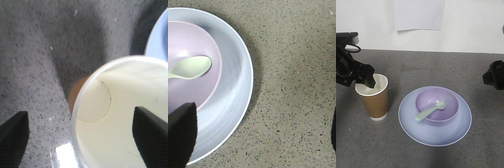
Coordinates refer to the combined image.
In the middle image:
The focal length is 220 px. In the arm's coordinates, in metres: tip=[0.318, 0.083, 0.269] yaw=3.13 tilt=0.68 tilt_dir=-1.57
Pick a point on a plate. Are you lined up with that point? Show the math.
Plate: at (234, 76)
Spot straight below the gripper: (264, 129)
Gap right in the picture ≈ -0.045 m
Gap up in the picture ≈ 0.074 m
Picture right, in the arm's axes = (cos(yaw), sin(yaw)) = (cos(3.13), sin(3.13)) = (-1.000, 0.012)
Picture up, in the arm's axes = (-sin(yaw), cos(yaw)) = (-0.012, -1.000)
Move = gap right × picture right + gap up × picture up = -0.045 × (-1.000, 0.012) + 0.074 × (-0.012, -1.000) = (0.044, -0.075) m
Goal = tip + move = (0.318, 0.083) + (0.044, -0.075) = (0.362, 0.008) m
Distance to move = √(0.044² + (-0.075)²) = 0.087 m
Lined up (within 0.02 m)? 0.087 ≥ 0.02, so no
